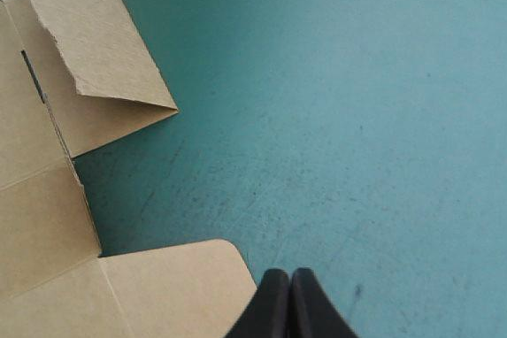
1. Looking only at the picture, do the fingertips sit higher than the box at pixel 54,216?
No.
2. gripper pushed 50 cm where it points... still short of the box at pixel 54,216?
No.
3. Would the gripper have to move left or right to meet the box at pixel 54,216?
Left.
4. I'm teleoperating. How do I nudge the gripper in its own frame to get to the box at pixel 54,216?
19.5 cm left; 8.3 cm down; 23.5 cm forward.
